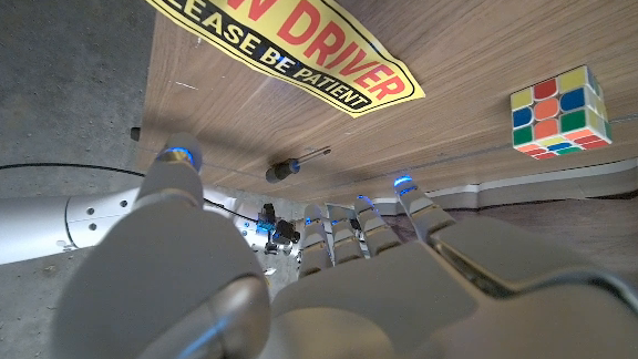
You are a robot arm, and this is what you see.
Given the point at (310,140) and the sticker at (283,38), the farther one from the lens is the point at (310,140).
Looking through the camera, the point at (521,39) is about 0.22 m away.
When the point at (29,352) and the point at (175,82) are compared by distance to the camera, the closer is the point at (175,82).
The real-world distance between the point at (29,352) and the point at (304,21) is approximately 0.84 m.
